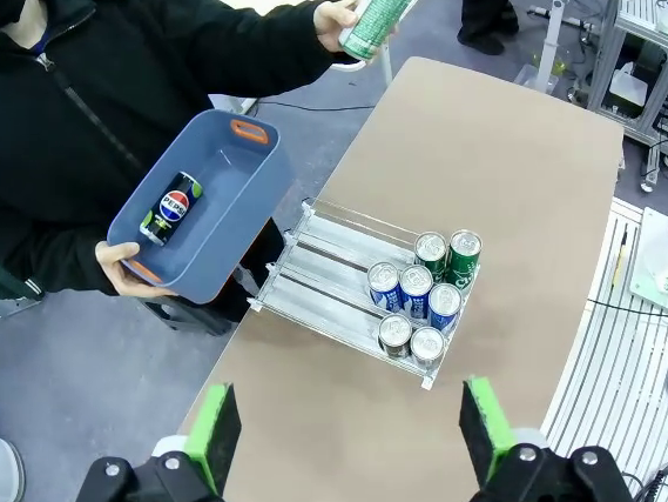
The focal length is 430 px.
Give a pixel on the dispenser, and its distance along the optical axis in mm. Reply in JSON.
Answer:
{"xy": [325, 272], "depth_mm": 828}

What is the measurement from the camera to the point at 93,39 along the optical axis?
53.4cm

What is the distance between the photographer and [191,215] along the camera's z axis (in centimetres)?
71.1

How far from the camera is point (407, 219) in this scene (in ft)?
2.77

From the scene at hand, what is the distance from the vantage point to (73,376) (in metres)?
1.83

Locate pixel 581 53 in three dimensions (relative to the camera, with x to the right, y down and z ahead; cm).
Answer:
(150.8, -122.4, 207.8)

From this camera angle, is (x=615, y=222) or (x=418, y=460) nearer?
(x=418, y=460)

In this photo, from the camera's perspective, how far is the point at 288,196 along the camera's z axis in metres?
2.05

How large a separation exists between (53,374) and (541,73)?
289.8cm

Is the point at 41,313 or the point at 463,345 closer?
the point at 463,345

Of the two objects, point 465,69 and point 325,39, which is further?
point 465,69

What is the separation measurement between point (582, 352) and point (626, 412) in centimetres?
17.5

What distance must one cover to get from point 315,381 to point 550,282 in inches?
19.01

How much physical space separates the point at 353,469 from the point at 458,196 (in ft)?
1.88

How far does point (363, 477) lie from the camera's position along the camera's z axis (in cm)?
65.8

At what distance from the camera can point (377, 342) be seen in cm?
75.0

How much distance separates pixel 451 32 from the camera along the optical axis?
230.4cm

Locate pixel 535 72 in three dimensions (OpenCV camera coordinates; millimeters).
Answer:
(1091, -980, 1976)
